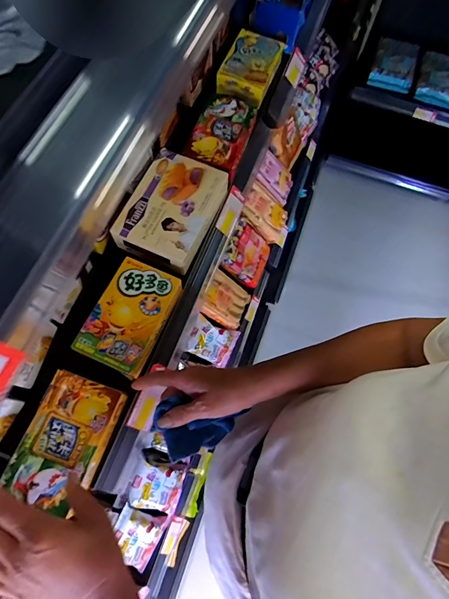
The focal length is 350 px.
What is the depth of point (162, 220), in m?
0.53
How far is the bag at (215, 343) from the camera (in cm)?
106.3
